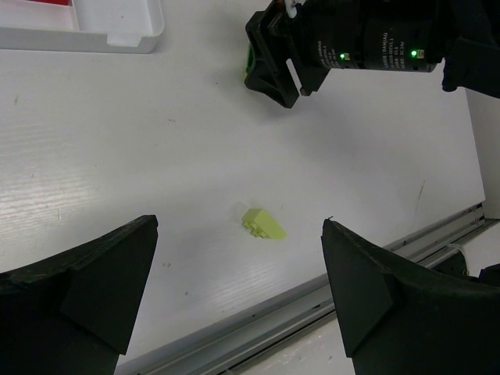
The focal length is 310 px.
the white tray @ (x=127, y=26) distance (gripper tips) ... 0.292 meters
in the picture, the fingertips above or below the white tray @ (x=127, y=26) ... below
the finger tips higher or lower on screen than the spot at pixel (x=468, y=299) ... higher
